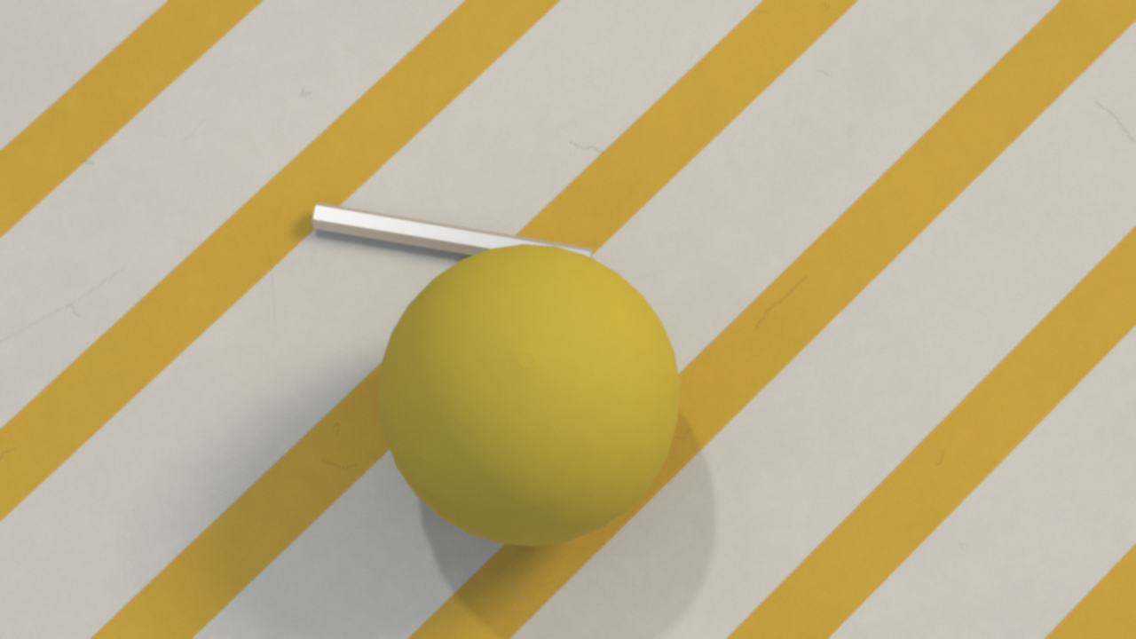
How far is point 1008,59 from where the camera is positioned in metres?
0.423

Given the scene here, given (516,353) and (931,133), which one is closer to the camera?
(516,353)

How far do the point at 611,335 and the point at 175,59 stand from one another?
103 mm

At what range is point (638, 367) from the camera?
1.211 feet

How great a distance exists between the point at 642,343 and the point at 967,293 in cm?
6.9

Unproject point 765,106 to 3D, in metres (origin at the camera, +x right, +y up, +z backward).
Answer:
(0.033, 0.036, -0.421)

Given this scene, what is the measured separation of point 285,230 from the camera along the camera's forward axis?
41.6 cm

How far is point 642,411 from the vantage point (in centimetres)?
36.9

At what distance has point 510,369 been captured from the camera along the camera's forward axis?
36.2cm

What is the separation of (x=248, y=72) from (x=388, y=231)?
38mm

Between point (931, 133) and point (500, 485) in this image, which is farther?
point (931, 133)

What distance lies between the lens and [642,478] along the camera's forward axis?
14.79 inches

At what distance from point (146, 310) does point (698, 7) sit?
106 millimetres

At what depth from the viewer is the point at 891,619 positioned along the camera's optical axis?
399 mm

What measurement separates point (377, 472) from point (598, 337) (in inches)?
2.27

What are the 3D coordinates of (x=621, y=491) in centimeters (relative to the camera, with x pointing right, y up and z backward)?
(0.8, -2.6, -37.3)

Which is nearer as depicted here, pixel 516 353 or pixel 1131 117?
pixel 516 353

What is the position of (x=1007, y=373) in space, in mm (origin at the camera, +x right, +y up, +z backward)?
(72, -9, -409)

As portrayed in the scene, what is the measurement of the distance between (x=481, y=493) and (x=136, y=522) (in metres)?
0.068

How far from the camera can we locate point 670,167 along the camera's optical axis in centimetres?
41.8

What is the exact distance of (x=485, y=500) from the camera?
0.368 metres
